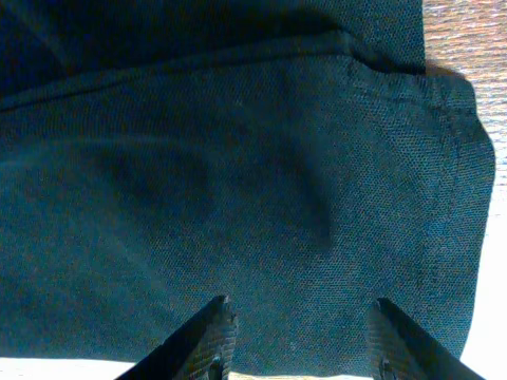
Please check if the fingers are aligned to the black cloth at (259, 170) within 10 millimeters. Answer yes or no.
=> no
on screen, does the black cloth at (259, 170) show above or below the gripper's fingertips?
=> Above.
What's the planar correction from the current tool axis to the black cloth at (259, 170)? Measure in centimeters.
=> 1.5 centimeters left and 2.4 centimeters up.
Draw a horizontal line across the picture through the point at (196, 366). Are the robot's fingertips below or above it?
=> Above.
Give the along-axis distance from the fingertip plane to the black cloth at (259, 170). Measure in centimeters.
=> Approximately 4.7 centimeters.
